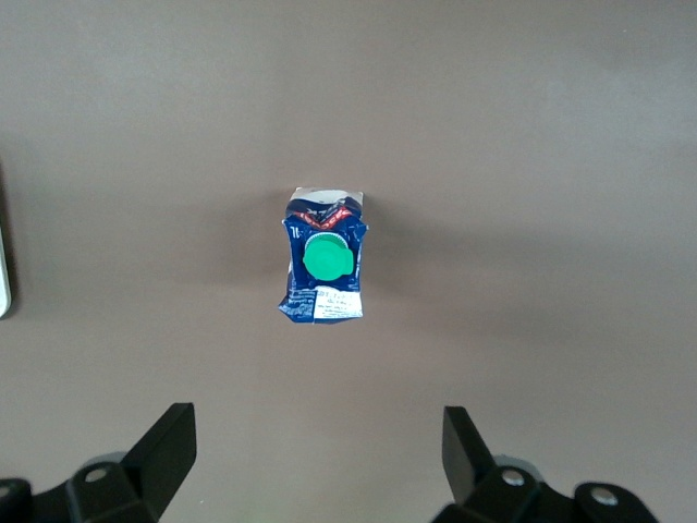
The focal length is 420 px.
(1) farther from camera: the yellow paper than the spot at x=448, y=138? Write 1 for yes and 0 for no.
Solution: can't see any yellow paper
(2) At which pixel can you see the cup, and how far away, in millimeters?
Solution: not in this picture
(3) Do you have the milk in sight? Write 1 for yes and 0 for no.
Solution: 1
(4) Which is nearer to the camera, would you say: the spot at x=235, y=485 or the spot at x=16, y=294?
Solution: the spot at x=16, y=294
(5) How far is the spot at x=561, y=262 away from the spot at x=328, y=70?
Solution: 343 millimetres
